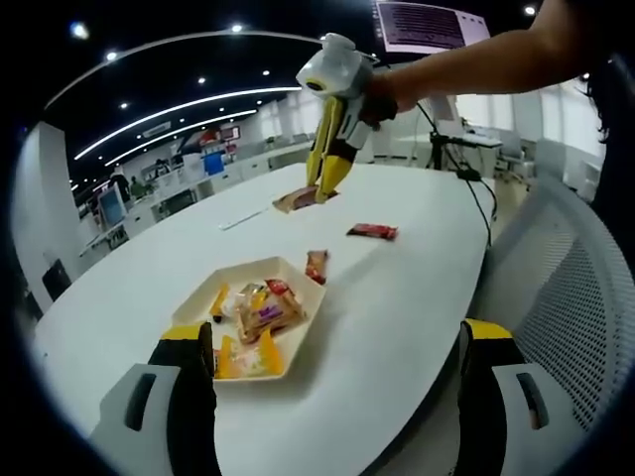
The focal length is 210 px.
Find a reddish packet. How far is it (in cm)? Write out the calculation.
Position in the image: (382, 232)
Edge pixels: (352, 227), (396, 234)
Apparent size = √((396 − 352)² + (234 − 227)²) = 45 px
Actual size ≈ 8.8 cm
Distance from the camera = focal length × actual size / apparent size = 210 × 8.8 / 45 = 41.1 cm
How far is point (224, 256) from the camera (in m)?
0.410
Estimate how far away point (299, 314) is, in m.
0.235
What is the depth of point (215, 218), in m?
0.645
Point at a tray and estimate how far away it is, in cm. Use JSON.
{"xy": [310, 293], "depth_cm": 25.7}
